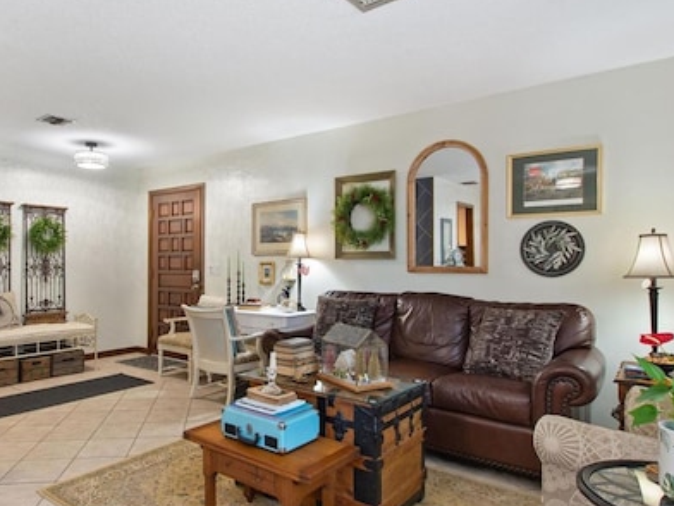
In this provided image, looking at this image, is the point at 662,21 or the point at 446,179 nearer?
the point at 662,21

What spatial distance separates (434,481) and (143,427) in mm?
2157

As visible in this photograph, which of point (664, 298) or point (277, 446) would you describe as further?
point (664, 298)

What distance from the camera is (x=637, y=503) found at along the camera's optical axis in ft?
4.26

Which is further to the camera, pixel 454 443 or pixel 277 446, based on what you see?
pixel 454 443

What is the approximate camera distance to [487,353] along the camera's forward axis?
11.7 feet

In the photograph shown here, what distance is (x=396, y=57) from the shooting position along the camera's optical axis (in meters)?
3.32

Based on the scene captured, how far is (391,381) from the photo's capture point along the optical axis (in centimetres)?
277

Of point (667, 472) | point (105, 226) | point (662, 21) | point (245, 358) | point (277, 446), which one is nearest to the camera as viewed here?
point (667, 472)

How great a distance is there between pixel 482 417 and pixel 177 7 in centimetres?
296

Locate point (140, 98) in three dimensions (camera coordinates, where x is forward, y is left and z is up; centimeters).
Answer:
(385, 162, 126)

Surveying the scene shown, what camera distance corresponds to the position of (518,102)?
4.10 meters

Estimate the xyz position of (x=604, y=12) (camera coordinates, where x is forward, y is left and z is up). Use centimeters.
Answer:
(289, -140, 128)

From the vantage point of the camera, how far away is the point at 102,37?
2.77m

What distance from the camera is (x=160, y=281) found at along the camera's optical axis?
653 centimetres

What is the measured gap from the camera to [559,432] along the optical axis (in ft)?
5.77

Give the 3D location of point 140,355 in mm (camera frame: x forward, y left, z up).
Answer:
(6512, 2761, -1427)

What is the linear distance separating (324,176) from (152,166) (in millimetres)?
2890

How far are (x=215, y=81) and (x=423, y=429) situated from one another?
2.73 metres

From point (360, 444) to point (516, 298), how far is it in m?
2.20

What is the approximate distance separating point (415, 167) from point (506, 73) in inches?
42.9

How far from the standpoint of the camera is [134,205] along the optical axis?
22.1ft

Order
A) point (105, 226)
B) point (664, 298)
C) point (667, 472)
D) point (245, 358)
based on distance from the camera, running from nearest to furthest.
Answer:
point (667, 472) < point (664, 298) < point (245, 358) < point (105, 226)
